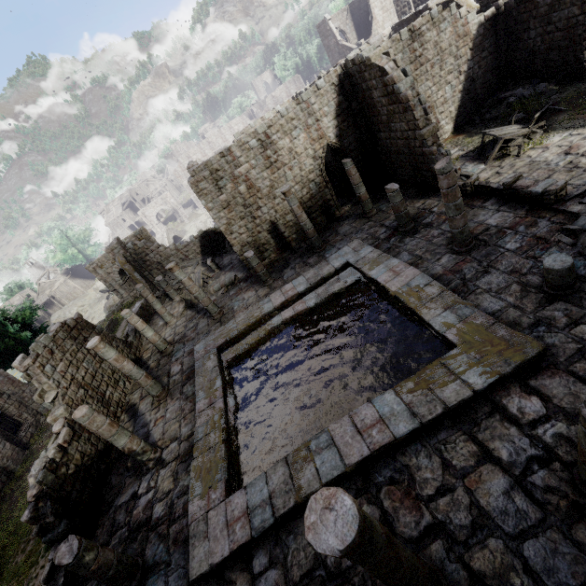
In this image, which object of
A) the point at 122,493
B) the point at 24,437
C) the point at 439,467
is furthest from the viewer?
the point at 24,437

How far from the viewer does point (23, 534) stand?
14.7 metres

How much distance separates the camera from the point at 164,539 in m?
8.47

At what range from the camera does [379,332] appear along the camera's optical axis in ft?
34.0

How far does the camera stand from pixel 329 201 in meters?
18.9

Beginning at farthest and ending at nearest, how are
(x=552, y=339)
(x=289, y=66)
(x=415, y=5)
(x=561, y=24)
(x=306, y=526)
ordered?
1. (x=289, y=66)
2. (x=415, y=5)
3. (x=561, y=24)
4. (x=552, y=339)
5. (x=306, y=526)

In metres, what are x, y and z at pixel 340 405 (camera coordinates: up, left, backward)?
(-3.39, -1.42, -8.99)

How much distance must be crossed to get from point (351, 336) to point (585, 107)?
15.1 metres

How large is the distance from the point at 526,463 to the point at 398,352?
409 cm

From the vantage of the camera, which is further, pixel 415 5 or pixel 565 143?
pixel 415 5

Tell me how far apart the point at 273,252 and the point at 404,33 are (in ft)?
45.5

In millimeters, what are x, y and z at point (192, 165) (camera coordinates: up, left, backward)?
(7305, 5749, -17147)

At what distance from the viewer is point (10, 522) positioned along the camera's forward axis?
15.6 metres

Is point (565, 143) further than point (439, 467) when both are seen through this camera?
Yes

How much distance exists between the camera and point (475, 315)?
830 centimetres

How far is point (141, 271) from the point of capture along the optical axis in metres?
26.5

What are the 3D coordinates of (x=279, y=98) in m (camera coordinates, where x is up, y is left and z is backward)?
(37.14, 2.59, -57.08)

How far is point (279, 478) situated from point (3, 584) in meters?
15.6

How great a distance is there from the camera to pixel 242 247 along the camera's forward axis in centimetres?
1833

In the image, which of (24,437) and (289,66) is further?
(289,66)

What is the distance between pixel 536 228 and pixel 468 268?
8.09 feet

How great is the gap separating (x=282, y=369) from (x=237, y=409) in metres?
2.25

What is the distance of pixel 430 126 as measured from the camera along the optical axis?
1318cm
